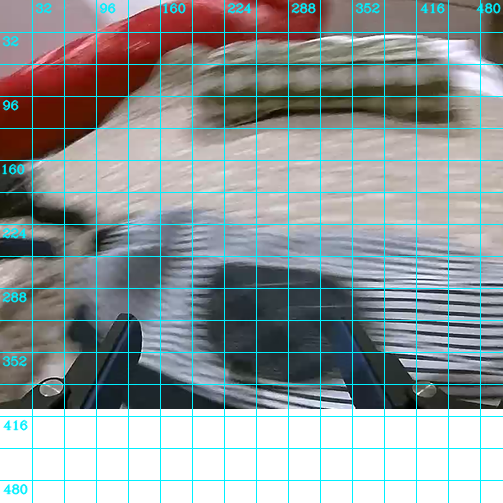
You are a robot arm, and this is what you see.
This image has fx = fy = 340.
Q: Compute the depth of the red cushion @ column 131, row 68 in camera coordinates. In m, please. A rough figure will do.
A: approximately 0.63 m
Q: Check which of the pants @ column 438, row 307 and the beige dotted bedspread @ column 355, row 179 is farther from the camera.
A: the beige dotted bedspread
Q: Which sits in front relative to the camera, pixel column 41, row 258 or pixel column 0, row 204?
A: pixel column 0, row 204
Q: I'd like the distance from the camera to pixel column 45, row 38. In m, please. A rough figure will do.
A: approximately 1.33 m
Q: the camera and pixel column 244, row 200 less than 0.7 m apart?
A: yes
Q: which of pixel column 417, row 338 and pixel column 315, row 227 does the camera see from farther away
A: pixel column 315, row 227
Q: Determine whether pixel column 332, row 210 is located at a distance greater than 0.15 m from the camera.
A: yes
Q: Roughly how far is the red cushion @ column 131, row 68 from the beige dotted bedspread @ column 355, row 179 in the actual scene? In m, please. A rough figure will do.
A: approximately 0.52 m
